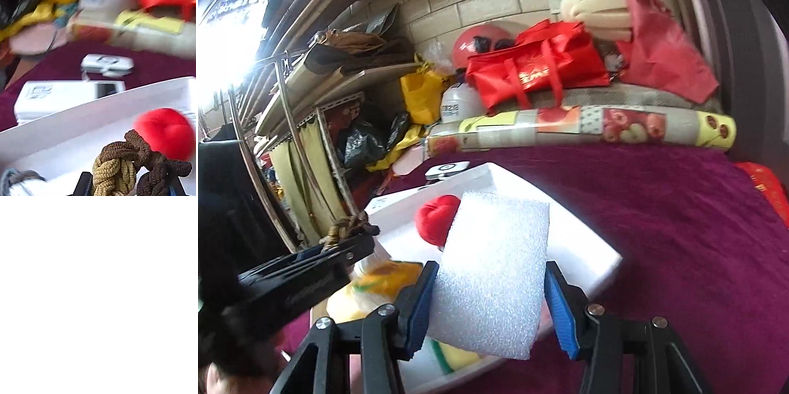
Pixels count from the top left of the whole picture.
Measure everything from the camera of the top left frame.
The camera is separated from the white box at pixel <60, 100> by 28 centimeters.
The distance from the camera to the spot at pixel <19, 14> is 73 centimeters.
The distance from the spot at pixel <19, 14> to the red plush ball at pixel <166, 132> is 73 centimeters.
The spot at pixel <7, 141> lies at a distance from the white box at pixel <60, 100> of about 10 centimeters.
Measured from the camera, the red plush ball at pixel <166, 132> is 20 centimeters away.
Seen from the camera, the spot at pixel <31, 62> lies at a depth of 75 centimeters.
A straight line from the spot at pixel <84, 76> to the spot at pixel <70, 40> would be 22 centimeters long.
